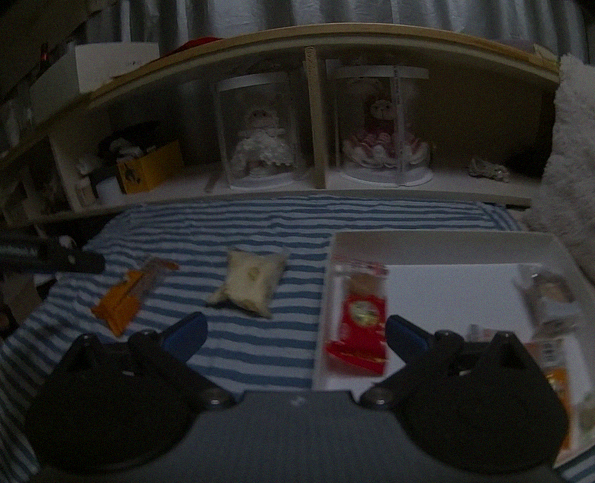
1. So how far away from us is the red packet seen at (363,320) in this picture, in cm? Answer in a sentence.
I'd estimate 24.4 centimeters.
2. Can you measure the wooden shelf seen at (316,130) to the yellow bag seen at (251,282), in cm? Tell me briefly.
About 27.8 centimeters, straight-line.
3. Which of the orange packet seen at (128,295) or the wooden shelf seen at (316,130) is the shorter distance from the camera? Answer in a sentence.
The nearer one is the orange packet.
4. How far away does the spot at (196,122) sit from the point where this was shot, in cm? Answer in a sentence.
Its depth is about 73.1 centimeters.
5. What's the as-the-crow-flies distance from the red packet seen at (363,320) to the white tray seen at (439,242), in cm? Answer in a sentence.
It comes to 14.6 centimeters.
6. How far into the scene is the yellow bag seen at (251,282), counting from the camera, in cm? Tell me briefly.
Roughly 30.1 centimeters from the viewpoint.
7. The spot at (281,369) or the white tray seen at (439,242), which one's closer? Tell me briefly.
Should be the spot at (281,369).
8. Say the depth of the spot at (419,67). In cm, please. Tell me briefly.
38.0 centimeters.
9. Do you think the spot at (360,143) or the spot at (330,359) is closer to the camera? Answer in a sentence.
It looks like the spot at (330,359) is nearer.
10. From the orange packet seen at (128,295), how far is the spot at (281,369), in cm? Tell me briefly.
Around 20.6 centimeters, point to point.
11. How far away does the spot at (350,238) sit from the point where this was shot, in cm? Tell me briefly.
31.8 centimeters from the camera.
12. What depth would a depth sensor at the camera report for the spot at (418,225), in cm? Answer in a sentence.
The camera is 39.0 centimeters from the spot at (418,225).
